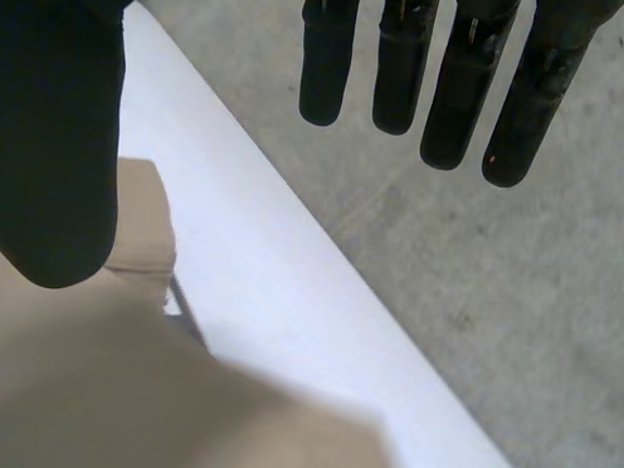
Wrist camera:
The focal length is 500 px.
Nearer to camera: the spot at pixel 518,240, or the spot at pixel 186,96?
spot at pixel 518,240
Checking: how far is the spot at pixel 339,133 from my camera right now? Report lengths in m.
0.721
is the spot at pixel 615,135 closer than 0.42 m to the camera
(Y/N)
N
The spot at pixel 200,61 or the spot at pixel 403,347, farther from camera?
spot at pixel 200,61
